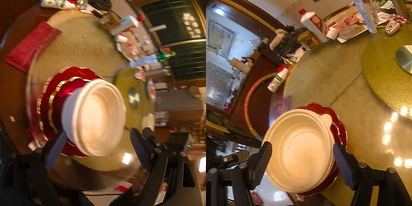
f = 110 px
What's the range from the camera to the tall white bottle at column 315, row 25 in centimetres? Tell me briefly.

Approximately 36.8 centimetres.

Which one is closer up, the spot at column 268, row 131 or the spot at column 339, row 164? Tell me briefly.

The spot at column 339, row 164.

From the camera, how far is the white disposable bowl at column 300, row 152 in centimetres? Tell me briefly.

Approximately 20.5 centimetres.

